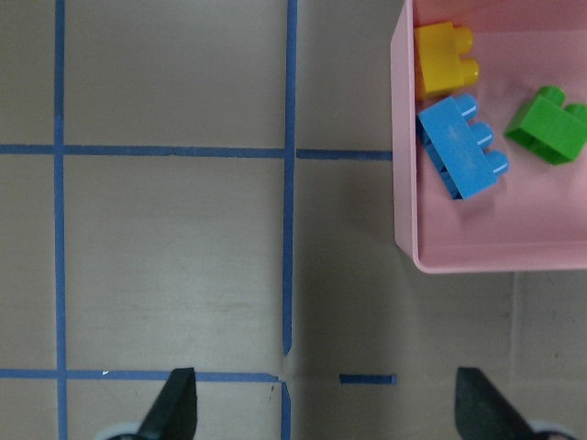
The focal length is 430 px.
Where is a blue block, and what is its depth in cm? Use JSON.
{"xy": [455, 144], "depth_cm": 40.6}
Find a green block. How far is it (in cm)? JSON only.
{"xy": [551, 130], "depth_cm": 40.6}
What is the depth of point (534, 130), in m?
0.407
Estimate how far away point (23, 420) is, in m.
0.458
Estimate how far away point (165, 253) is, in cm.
44.9
